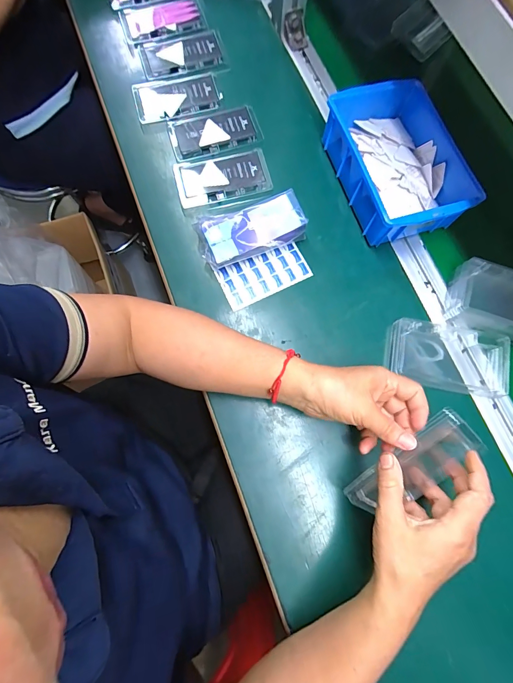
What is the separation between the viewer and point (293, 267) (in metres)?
0.443

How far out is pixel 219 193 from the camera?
0.463 m

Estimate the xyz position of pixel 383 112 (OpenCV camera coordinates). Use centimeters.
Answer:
(17.5, -31.6, 46.7)

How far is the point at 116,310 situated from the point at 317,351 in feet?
0.779

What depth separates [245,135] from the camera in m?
0.484

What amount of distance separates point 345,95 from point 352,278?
230mm

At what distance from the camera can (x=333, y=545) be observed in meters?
0.368

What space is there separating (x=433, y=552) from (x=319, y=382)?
165 mm

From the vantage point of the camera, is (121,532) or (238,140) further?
(238,140)

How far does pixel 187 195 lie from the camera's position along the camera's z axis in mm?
464

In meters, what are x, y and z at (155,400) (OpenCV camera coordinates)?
(-0.161, 0.094, 0.538)

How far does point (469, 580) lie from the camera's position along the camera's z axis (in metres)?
0.381

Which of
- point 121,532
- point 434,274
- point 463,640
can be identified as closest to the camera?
point 121,532

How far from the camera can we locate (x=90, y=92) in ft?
2.271

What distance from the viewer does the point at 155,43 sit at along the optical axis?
0.532 meters

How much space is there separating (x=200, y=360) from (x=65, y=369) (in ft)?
0.410

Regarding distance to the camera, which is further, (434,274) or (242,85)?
(242,85)

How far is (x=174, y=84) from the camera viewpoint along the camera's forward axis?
51.0 cm

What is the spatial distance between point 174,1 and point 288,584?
83.9 centimetres

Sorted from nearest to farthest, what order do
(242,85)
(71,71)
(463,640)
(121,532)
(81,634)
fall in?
(81,634) < (121,532) < (463,640) < (242,85) < (71,71)

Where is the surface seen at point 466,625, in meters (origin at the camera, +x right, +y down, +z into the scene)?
(0.223, 0.302, 0.360)

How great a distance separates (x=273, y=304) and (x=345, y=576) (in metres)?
0.313
